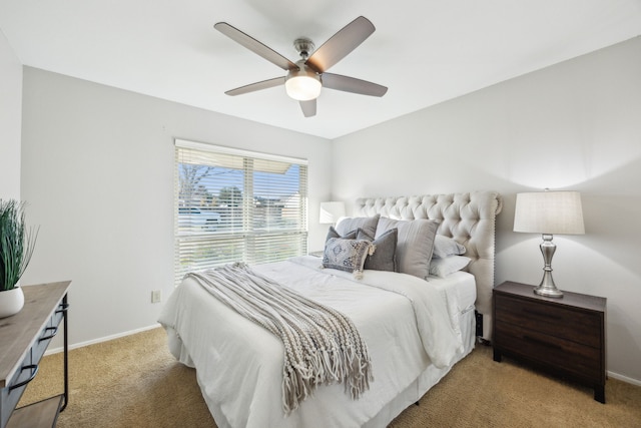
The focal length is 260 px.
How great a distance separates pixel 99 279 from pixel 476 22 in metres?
3.82

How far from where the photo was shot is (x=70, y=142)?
8.04 feet

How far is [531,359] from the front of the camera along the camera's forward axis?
205 centimetres

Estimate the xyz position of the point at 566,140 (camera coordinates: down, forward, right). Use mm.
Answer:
(-610, 2193, 2051)

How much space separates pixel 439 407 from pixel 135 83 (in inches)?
146

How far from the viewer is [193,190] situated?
10.4 ft

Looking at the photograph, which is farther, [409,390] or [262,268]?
[262,268]

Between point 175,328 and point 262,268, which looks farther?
point 262,268

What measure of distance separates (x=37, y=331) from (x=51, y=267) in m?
1.80

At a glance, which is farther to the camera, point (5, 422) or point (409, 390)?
point (409, 390)

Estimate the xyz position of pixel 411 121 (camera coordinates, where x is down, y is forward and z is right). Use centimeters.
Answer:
(-117, 333, 115)

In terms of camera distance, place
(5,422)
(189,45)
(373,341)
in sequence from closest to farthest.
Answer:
(5,422) < (373,341) < (189,45)

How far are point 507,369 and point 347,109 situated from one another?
9.87 feet

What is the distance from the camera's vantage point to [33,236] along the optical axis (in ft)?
7.57

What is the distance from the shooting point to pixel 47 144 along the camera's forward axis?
2352 mm

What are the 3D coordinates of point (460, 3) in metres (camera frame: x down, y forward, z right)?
(-1.27, 1.59, 0.84)

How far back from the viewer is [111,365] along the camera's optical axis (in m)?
2.21

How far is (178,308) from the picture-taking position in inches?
79.4

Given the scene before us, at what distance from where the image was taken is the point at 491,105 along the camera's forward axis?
2613 millimetres

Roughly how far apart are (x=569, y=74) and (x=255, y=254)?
3729 millimetres

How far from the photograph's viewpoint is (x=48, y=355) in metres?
2.36

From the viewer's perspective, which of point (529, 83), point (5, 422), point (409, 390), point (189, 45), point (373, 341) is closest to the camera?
point (5, 422)

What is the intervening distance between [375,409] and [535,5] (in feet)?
8.20
